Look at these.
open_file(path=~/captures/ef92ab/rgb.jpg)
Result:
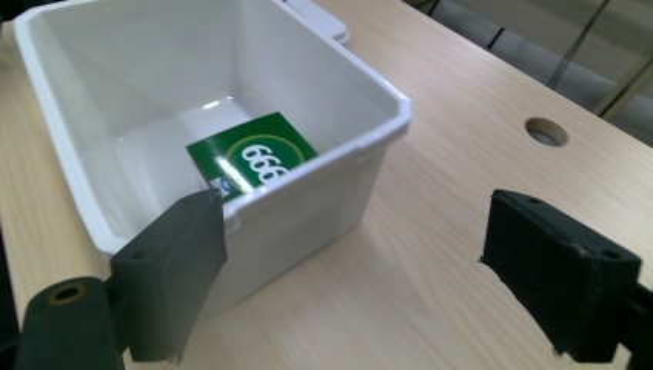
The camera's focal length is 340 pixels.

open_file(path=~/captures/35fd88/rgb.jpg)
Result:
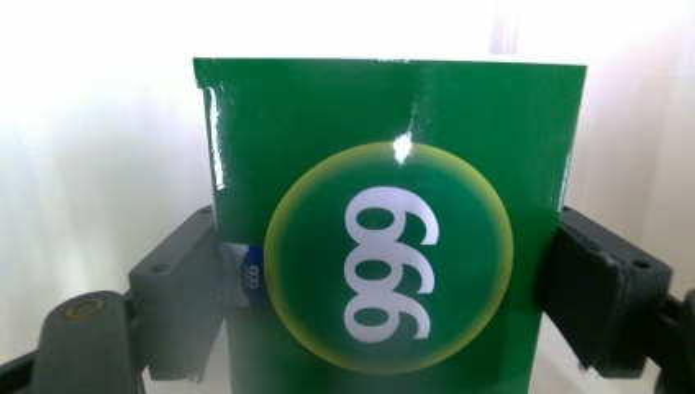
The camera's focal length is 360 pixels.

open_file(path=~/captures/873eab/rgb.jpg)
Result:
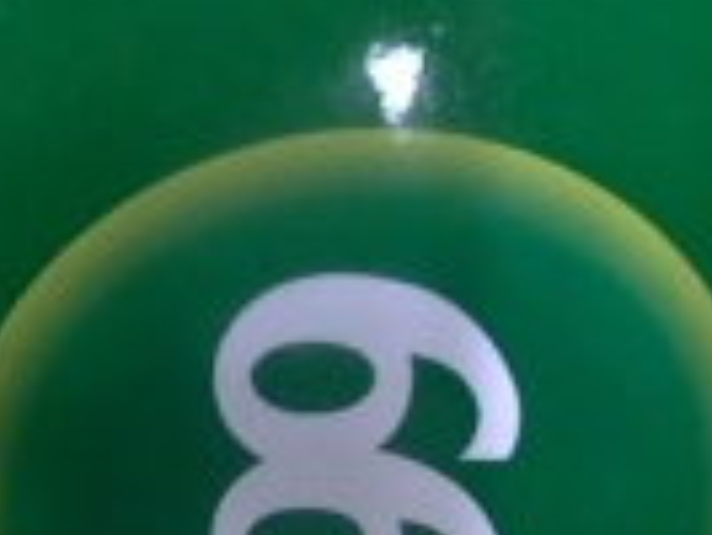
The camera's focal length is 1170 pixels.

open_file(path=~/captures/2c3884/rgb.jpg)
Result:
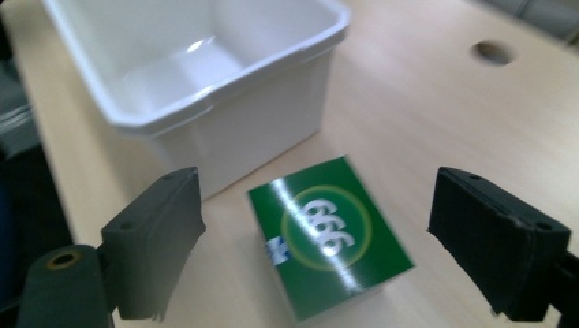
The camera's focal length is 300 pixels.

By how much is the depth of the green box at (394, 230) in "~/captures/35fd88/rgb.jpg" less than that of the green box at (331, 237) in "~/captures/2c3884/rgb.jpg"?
104 millimetres

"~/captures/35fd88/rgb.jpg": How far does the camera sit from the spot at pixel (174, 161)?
about 196 millimetres

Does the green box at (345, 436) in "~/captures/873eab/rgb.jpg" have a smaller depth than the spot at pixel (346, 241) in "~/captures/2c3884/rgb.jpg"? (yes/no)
yes

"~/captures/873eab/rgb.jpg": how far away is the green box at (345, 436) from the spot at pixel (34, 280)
about 22 millimetres

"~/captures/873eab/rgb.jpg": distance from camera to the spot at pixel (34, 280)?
about 72 millimetres

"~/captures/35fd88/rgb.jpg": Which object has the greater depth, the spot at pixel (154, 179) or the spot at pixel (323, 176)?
the spot at pixel (154, 179)

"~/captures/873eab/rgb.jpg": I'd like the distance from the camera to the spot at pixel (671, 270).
about 75 millimetres

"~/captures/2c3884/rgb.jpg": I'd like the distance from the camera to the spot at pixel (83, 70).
about 185 millimetres

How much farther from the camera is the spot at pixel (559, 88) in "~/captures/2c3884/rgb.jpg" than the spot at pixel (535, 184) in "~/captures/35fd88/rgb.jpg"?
268 millimetres

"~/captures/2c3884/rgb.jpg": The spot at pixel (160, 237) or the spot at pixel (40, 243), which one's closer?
the spot at pixel (160, 237)

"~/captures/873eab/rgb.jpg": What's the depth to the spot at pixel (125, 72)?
about 69 millimetres

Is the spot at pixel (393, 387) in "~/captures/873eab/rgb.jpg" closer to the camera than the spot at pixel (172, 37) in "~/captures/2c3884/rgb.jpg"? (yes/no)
yes

